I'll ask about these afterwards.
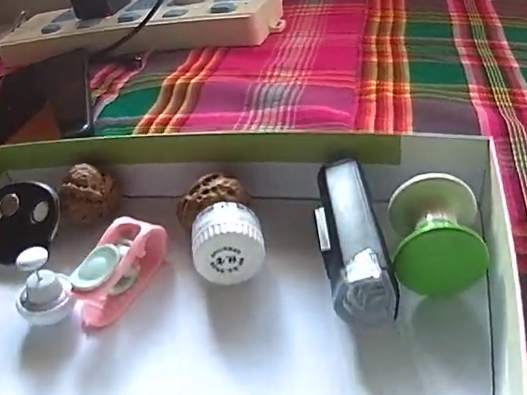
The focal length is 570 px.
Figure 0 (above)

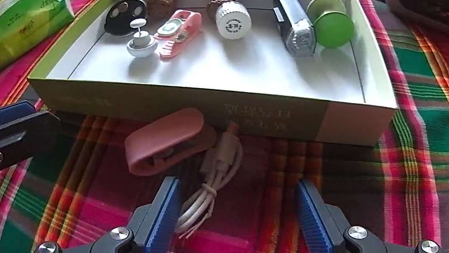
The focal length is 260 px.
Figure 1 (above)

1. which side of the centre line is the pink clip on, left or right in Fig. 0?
left
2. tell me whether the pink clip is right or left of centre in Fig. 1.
left
